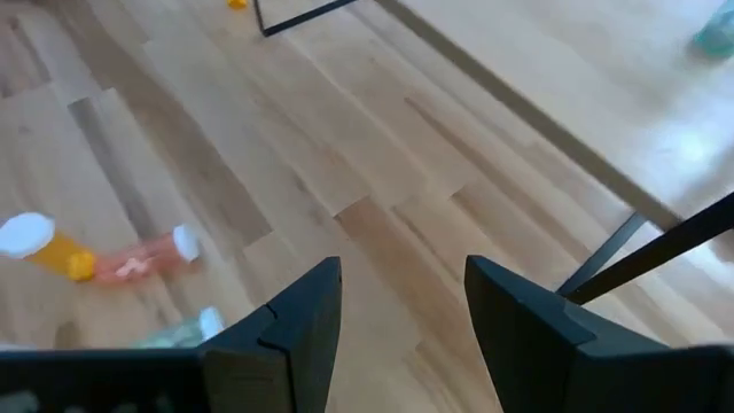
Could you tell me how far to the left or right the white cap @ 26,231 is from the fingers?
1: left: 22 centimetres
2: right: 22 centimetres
1: left: 22 centimetres
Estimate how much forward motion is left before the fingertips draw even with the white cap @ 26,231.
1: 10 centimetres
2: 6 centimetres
1: 10 centimetres
